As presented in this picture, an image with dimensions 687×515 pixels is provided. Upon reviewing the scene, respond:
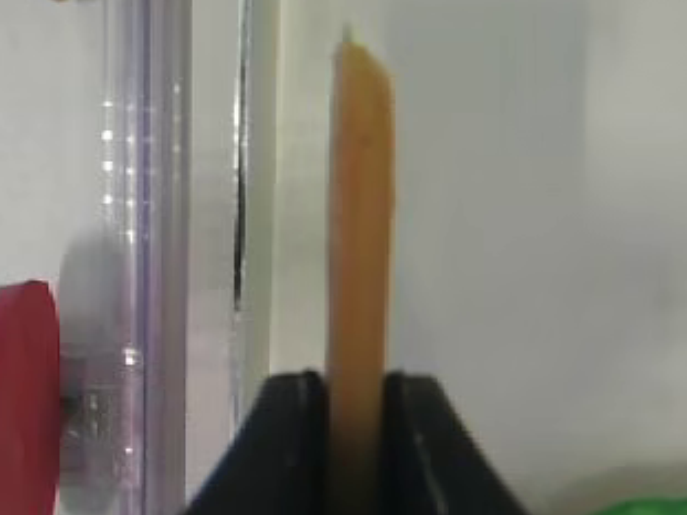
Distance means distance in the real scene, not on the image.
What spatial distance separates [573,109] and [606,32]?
0.023 m

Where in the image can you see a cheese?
(361, 219)

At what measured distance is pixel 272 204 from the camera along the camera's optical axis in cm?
28.7

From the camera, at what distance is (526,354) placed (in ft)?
1.002

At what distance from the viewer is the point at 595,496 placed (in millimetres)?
314

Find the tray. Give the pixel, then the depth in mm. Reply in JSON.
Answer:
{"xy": [281, 18], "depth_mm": 281}

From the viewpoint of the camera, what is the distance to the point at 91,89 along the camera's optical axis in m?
0.284

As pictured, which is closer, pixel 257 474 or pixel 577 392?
pixel 257 474

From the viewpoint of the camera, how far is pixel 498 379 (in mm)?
306

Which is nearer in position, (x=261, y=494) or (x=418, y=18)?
(x=261, y=494)

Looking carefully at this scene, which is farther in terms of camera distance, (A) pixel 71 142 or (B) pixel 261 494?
(A) pixel 71 142

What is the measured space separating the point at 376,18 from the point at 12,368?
130 mm

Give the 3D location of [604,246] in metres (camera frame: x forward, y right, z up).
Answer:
(0.302, 0.072, 0.003)

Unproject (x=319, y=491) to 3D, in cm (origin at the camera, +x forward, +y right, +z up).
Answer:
(10.0, -0.2, -2.1)

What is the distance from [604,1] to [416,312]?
0.326 ft

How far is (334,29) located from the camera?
287 mm

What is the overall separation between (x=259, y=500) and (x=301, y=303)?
0.206 meters

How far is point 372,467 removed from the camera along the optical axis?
0.338ft

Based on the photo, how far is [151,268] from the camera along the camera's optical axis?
29.1 cm
